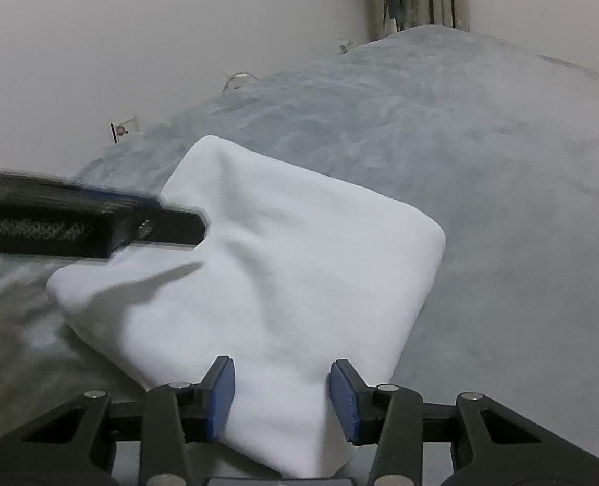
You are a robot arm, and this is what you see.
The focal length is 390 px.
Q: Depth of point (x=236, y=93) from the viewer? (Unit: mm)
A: Around 553 millimeters.
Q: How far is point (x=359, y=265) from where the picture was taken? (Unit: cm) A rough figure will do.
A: Around 17 centimeters.
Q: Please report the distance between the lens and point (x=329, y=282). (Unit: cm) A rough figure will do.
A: Around 17 centimeters.
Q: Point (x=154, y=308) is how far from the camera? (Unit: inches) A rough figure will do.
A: Around 6 inches.
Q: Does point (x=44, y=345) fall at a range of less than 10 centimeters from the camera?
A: No.
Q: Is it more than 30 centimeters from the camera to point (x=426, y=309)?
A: No.
